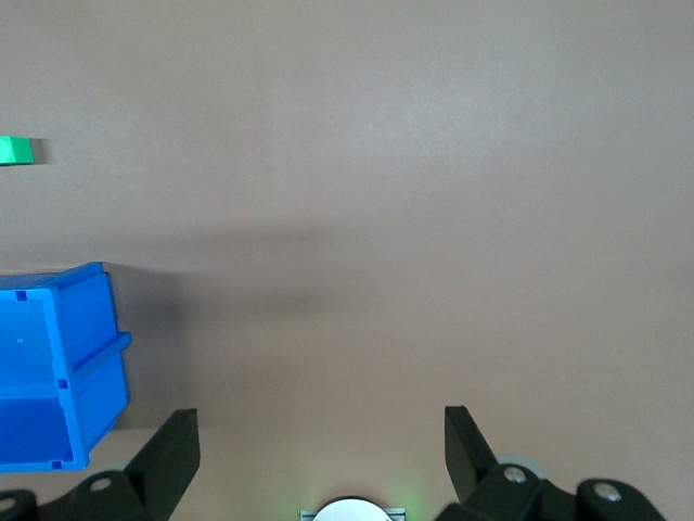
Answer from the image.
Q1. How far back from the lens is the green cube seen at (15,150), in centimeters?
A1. 56.8 centimeters

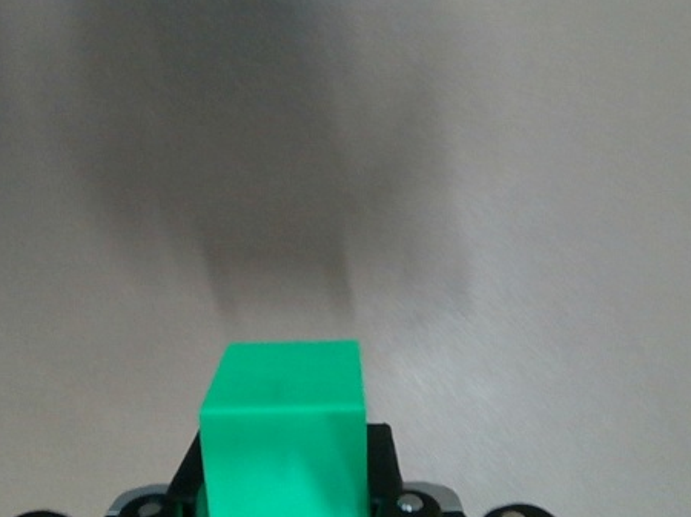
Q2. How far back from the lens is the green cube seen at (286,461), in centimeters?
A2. 12.5 centimeters

